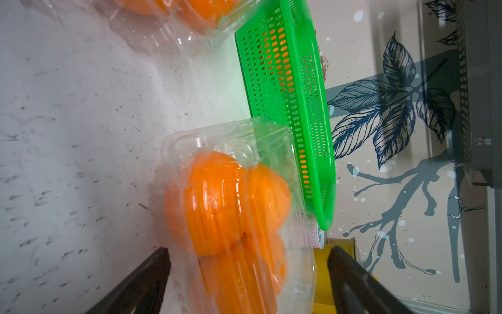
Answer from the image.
Counting only the direction the gripper points, the green basket seen at (276, 41) is ahead of the jaw tips by 21.9 centimeters.
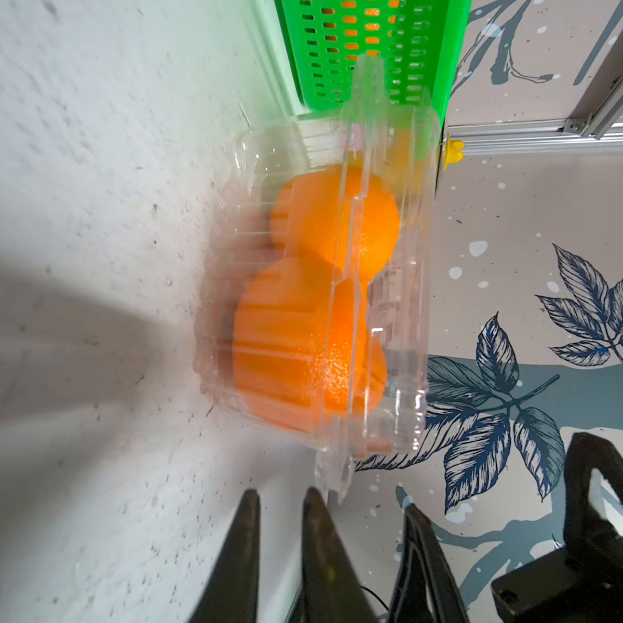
Counting only the direction the gripper points, the green basket seen at (404, 31) is ahead of the jaw tips by 15.1 centimeters.
